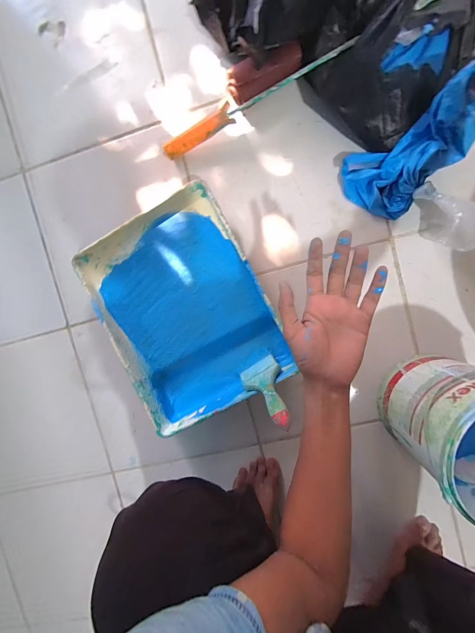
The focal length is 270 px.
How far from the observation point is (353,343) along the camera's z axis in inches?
11.42

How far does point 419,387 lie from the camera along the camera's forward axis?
1.324 feet

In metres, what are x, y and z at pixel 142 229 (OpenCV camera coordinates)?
(-0.166, -0.152, 0.471)

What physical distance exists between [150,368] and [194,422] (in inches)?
5.29

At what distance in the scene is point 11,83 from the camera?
21.36 inches

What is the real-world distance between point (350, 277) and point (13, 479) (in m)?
0.929

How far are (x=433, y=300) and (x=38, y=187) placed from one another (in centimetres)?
78.4

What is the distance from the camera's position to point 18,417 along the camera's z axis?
0.686 meters

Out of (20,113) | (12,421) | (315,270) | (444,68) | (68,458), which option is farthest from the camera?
(68,458)

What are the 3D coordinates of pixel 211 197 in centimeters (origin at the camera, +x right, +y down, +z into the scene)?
(-4.2, -19.6, 44.1)

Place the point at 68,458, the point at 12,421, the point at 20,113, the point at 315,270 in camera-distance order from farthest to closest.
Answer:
the point at 68,458 > the point at 12,421 > the point at 20,113 > the point at 315,270

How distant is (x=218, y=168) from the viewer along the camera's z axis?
49.7cm

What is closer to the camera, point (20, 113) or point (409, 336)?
point (409, 336)

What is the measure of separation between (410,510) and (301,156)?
0.682 m

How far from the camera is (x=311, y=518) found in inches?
11.40

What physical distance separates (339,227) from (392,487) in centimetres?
48.2

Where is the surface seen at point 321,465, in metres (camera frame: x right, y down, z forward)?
(0.093, 0.165, 0.298)

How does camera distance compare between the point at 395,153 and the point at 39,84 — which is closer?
the point at 395,153

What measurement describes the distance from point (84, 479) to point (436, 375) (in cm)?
94.2

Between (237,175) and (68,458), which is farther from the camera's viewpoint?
(68,458)

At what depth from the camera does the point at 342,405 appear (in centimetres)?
29.7

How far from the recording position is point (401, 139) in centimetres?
42.2

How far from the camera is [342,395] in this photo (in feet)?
0.969
